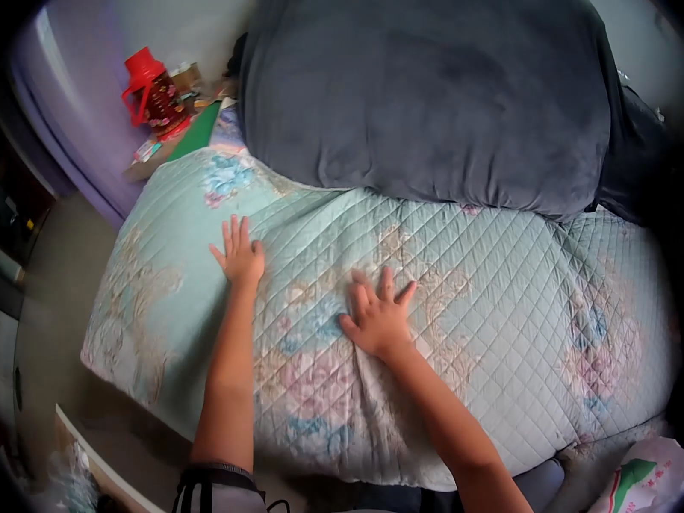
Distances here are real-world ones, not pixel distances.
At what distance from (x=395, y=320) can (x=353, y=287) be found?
8.6cm

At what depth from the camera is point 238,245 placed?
20.07 inches

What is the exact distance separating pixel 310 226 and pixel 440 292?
10.62 inches

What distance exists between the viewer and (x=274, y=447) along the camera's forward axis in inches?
13.40

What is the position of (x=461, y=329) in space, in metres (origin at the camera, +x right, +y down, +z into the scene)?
(0.194, 0.117, 0.385)

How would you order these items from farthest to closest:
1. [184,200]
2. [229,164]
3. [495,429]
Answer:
[229,164]
[184,200]
[495,429]

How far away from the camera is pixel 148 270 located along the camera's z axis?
1.221 feet

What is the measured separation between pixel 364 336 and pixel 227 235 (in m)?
0.34

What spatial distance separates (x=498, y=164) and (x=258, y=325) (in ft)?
1.70

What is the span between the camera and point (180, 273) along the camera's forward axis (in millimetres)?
414

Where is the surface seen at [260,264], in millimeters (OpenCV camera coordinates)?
(-160, 14, 498)

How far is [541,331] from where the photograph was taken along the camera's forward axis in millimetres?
362

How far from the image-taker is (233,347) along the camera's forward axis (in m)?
0.33

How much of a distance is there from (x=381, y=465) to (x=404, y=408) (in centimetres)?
10.1

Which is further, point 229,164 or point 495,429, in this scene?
point 229,164

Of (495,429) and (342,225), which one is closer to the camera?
(495,429)

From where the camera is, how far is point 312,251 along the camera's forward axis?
489mm

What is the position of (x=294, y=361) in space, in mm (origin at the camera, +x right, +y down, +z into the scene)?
(-77, 165, 389)

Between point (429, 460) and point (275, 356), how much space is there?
302mm

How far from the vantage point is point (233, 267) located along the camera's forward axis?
1.591 ft

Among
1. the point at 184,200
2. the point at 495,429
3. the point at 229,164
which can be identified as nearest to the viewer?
the point at 495,429

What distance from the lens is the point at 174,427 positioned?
1.082 ft
